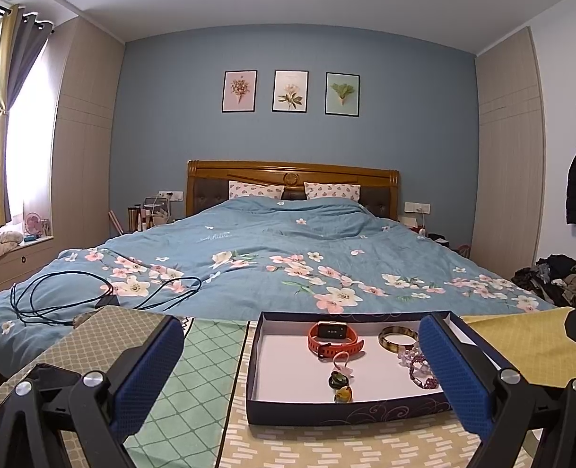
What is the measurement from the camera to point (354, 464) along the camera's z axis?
0.18 m

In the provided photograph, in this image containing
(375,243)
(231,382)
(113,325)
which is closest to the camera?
(231,382)

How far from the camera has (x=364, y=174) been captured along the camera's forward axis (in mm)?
2330

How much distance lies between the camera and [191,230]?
1.43 m

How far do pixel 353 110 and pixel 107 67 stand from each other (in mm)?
2430

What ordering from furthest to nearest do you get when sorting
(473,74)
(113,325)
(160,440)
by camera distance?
(473,74), (113,325), (160,440)

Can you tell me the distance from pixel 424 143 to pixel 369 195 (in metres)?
0.75

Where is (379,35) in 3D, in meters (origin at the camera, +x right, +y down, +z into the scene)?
(0.845, -1.879, 2.178)

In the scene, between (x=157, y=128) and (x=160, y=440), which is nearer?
(x=160, y=440)

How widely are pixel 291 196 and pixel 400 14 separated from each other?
1868 millimetres

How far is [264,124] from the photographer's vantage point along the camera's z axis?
7.815ft

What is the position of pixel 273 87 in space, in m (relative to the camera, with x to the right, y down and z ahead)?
(-0.136, -1.278, 2.322)

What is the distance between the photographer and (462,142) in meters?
2.30

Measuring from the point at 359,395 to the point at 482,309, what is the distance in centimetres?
58.0

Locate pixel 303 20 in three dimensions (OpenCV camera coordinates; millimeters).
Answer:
(122, -1951, 2132)

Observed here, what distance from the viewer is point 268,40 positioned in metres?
2.25

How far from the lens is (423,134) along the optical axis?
2316 mm

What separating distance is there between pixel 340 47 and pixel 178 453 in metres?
2.84

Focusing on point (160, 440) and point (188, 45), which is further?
point (188, 45)

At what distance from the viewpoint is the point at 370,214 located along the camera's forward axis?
207.6 cm

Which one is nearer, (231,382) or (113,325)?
(231,382)

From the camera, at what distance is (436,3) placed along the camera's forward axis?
149.5 cm

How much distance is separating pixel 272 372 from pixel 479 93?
10.024 ft
